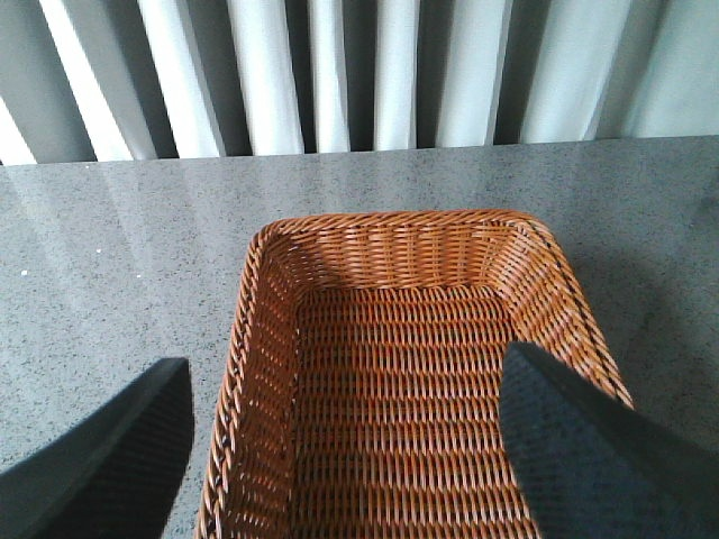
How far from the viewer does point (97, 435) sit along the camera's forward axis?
0.077 metres

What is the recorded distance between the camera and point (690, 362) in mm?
426

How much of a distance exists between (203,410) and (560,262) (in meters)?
0.285

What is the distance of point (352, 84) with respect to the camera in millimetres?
636

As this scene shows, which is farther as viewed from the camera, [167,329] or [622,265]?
[622,265]

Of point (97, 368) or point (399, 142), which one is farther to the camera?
point (399, 142)

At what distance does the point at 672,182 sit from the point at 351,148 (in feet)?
1.202

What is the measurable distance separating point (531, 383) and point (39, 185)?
2.191 feet

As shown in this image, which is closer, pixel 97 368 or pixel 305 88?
pixel 97 368

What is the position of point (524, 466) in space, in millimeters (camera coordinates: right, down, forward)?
(30, 40, 100)

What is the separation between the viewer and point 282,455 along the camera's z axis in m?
0.356

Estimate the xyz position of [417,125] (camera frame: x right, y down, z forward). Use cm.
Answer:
(7.1, -14.8, 68.1)

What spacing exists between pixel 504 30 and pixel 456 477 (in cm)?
44.7

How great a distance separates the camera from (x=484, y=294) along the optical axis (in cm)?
46.6

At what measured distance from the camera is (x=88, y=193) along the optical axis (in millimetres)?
616

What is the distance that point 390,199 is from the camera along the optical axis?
0.599m

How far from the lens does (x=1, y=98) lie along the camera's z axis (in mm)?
597

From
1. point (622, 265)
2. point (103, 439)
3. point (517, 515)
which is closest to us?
point (103, 439)

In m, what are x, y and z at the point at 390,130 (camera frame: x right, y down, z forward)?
(0.036, -0.138, 0.665)

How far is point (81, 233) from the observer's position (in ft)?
1.856

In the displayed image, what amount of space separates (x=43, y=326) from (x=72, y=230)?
0.425 ft

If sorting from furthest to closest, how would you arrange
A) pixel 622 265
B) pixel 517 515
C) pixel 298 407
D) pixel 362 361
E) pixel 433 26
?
pixel 433 26 > pixel 622 265 > pixel 362 361 > pixel 298 407 > pixel 517 515

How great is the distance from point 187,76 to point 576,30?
1.385 feet
